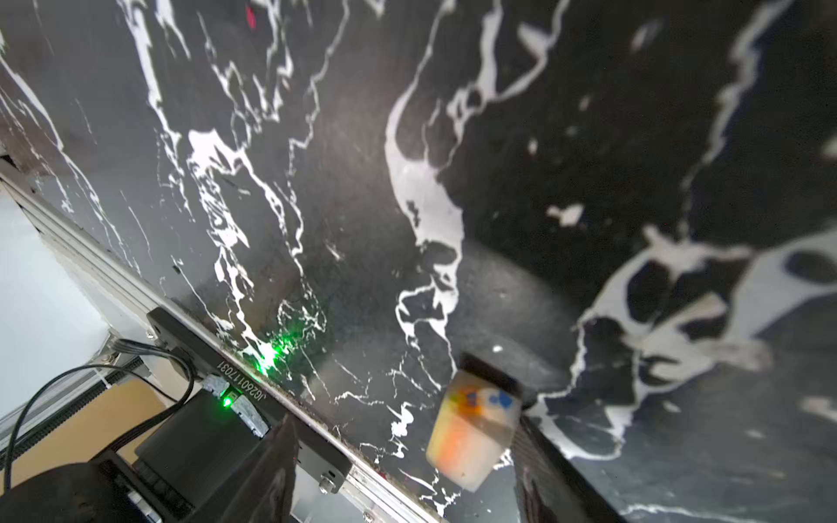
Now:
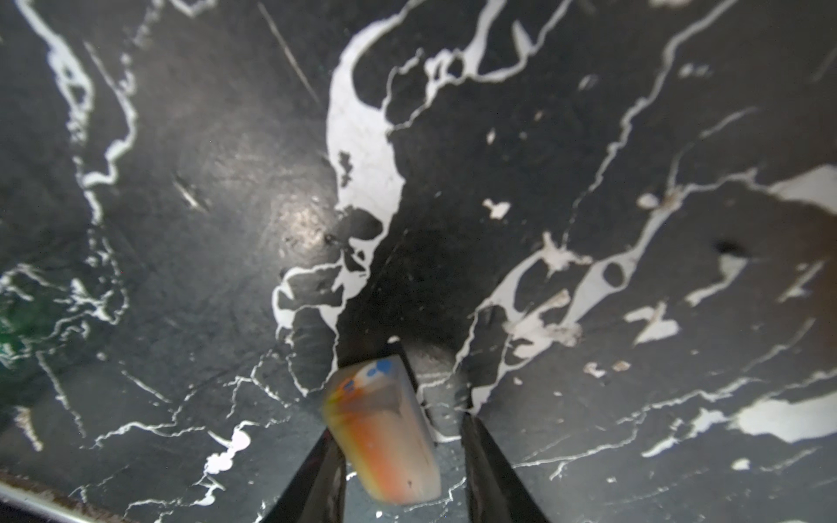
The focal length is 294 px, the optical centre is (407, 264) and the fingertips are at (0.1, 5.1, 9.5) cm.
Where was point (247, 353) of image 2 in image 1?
[393, 353]
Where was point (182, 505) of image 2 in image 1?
[386, 453]
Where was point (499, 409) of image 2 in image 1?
[654, 436]
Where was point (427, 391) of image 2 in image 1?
[548, 402]
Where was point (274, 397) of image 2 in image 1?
[419, 387]
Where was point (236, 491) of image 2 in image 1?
[415, 453]
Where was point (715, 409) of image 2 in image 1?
out of view
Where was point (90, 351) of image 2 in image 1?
[318, 347]
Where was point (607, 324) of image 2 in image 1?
[826, 341]
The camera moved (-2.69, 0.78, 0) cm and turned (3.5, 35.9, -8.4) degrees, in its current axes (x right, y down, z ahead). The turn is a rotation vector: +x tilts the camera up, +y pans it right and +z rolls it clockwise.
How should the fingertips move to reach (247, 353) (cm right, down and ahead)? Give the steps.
In image 1: (393, 353)
Lens distortion: small
Corrected for the turn = (393, 353) rotated by (-3.5, -35.9, 8.4) degrees = (148, 383)
Disparity in x = 148 - 247 = -99 px
Pixels from centre = 148 - 407 = -259 px
Depth = (focal length × move right - pixels from centre × move ahead) / disparity = (294 × (-2.69) - (-259) × 0) / (-99) = (-790.86 - 0) / (-99) = -790.86 / (-99) = 8.0 cm
Right of the camera = (x - centre x) × depth / focal length = (247 - 407) × 8.0 / 294 = -4.4 cm
Down from the camera = (y - centre y) × depth / focal length = (353 - 264) × 8.0 / 294 = 2.4 cm
From the fingertips = (right, down, depth) - fingertips = (-4.4, 2.4, 8.0) - (0.1, 5.1, 9.5) = (-4.5, -2.7, -1.5) cm
Would closing now pinch that exact spot? no
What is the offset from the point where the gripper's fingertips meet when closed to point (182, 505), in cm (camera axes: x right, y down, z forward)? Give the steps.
In image 1: (386, 453)
Lens distortion: small, but non-square pixels can throw off triangulation
Depth ≈ 11.5 cm
Right of the camera ≈ -8.9 cm
Down from the camera ≈ 8.8 cm
From the fingertips = (right, down, depth) - fingertips = (-8.9, 8.8, 11.5) - (0.1, 5.1, 9.5) = (-9.0, 3.7, 2.0) cm
Would closing now pinch that exact spot? no
